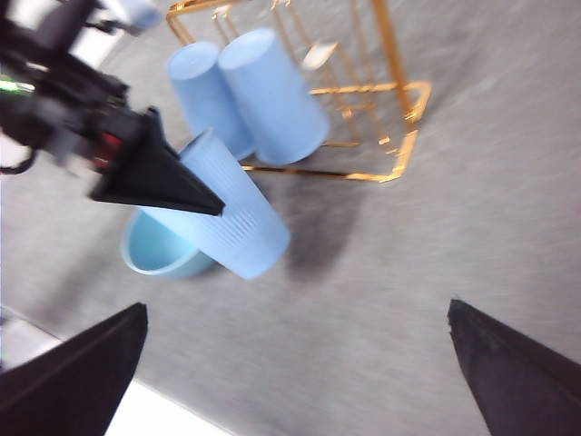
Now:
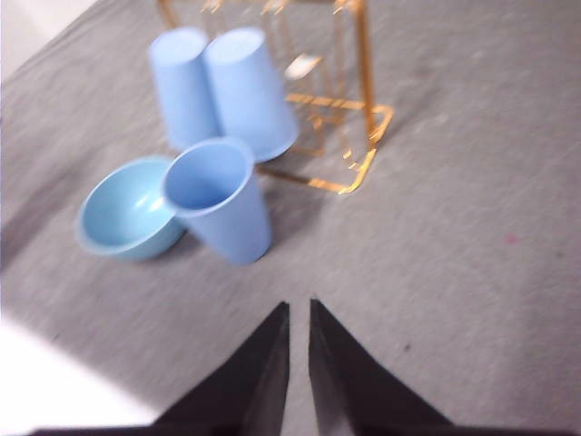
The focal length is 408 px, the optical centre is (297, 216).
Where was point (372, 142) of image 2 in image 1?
[409, 122]
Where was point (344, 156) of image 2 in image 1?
[380, 143]
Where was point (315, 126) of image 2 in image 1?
[345, 116]
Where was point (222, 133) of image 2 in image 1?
[252, 139]
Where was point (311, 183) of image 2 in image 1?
[349, 177]
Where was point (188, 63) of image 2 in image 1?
[205, 75]
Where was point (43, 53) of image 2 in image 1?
hidden
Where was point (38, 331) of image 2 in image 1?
hidden
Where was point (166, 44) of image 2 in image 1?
[183, 58]
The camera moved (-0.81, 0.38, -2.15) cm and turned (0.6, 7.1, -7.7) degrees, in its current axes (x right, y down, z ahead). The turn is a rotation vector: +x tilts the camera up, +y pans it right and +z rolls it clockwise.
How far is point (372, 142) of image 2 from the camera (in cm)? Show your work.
Same point in image 1: (409, 122)
Lens distortion: small
With the camera's turn undone = (409, 122) rotated by (-0.6, -7.1, 7.7) degrees = (367, 141)
Disparity in x = 367 − 372 = -5 px, too small to triangulate
Estimated depth ≈ 44.9 cm
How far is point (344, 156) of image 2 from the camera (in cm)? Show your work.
Same point in image 1: (380, 143)
Lens distortion: small
With the camera's turn undone = (380, 143) rotated by (-0.6, -7.1, 7.7) degrees = (337, 157)
Disparity in x = 337 − 344 = -7 px, too small to triangulate
Estimated depth ≈ 46.4 cm
